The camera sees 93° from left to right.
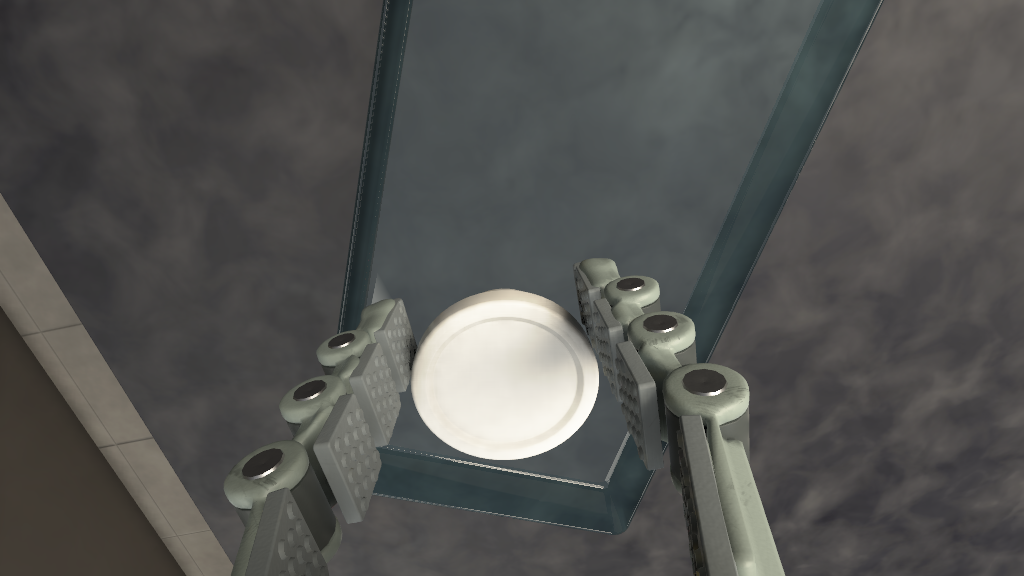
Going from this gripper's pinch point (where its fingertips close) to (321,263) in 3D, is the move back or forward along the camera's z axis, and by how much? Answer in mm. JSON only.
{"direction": "forward", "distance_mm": 161}

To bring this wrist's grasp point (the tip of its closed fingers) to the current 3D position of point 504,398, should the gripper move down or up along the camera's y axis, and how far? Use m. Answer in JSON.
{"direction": "down", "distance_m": 0.022}

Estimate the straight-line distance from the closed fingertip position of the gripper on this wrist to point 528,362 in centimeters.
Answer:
1.5

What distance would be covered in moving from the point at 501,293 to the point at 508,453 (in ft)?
0.19

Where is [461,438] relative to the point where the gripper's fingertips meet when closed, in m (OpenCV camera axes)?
(-0.011, 0.036, 0.014)

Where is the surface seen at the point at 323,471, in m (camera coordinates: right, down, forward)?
(-0.039, 0.038, 0.099)

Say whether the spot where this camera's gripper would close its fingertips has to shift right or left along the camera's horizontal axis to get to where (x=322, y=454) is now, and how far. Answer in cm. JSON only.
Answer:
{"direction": "left", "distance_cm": 3.2}

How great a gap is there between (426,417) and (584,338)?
58mm

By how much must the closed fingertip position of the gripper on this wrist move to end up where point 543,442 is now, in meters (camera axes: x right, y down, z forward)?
(0.016, 0.038, 0.015)

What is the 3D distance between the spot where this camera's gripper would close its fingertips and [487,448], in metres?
0.04

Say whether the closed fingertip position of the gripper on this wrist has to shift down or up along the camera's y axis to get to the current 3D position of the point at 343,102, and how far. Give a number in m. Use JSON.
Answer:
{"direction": "up", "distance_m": 0.119}

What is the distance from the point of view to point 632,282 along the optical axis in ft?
0.44

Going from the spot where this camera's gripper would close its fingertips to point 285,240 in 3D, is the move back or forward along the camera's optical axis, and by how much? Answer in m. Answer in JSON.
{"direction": "forward", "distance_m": 0.155}

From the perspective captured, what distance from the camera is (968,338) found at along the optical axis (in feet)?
1.14

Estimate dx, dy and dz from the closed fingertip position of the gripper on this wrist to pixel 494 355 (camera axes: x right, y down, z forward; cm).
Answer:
(0.0, 0.7, 0.3)

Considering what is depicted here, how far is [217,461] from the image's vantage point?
14.58 inches

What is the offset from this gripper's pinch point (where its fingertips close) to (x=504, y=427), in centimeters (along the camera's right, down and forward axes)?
(0.3, 3.3, 1.4)

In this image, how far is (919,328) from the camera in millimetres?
342

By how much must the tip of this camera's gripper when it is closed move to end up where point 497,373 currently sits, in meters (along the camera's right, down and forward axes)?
(0.001, 0.013, 0.006)

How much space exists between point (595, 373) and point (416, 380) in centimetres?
5.7
